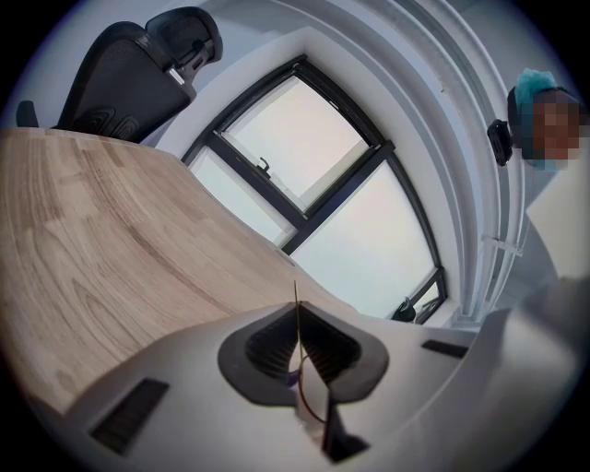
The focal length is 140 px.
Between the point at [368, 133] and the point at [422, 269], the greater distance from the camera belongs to the point at [422, 269].
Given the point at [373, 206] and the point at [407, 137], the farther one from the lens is the point at [373, 206].
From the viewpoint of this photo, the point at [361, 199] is 967 mm away.
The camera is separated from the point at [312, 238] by 1010 mm.
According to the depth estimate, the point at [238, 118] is 690 mm from the camera.
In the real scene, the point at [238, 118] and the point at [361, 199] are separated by 1022 mm, point to point.
